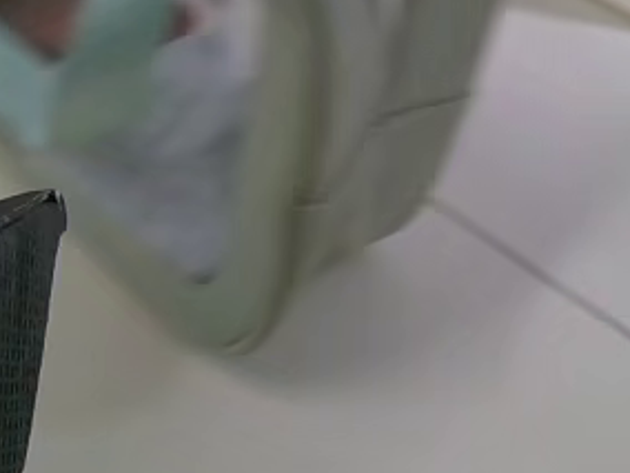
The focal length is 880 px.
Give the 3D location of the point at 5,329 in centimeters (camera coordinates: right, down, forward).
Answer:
(-2.8, 0.9, 8.0)

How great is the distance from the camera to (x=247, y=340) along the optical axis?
25.6 cm

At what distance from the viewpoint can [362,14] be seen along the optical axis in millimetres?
201

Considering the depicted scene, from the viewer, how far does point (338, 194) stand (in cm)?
22.9

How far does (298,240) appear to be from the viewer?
0.748ft

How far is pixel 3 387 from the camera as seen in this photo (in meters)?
0.079

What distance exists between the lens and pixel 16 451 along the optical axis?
0.082m

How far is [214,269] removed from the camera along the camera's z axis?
10.05 inches

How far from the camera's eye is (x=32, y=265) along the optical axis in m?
0.090

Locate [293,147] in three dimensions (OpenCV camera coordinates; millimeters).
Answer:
(-5, -21, 210)

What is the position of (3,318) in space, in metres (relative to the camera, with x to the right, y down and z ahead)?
(-0.029, 0.008, 0.080)

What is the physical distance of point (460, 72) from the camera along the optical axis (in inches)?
9.80
